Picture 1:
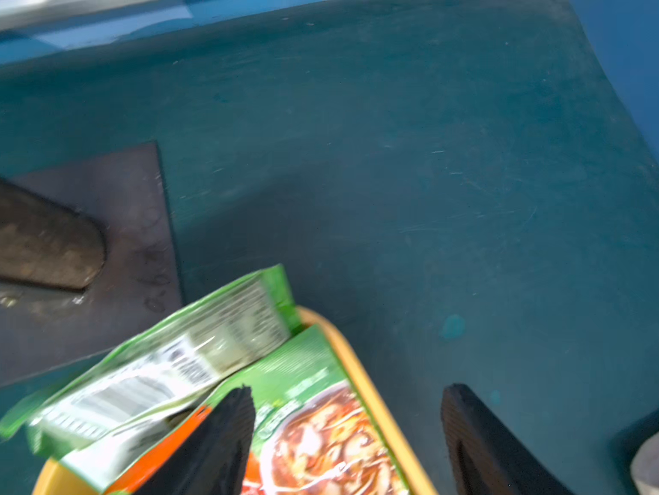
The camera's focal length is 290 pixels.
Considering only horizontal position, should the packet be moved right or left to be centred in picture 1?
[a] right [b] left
a
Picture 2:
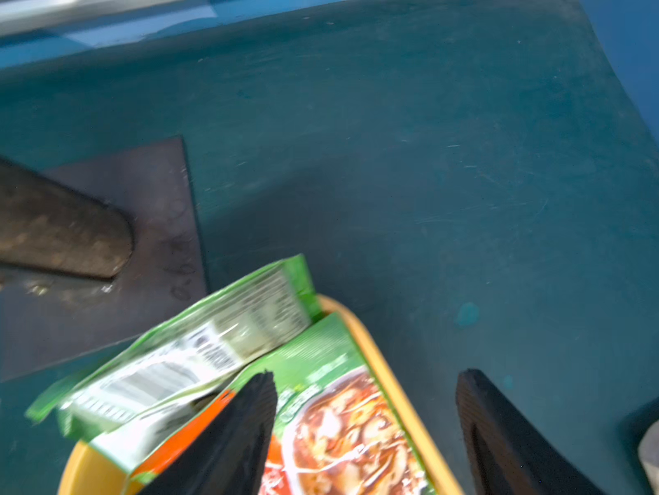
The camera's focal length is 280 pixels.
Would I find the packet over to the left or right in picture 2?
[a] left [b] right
a
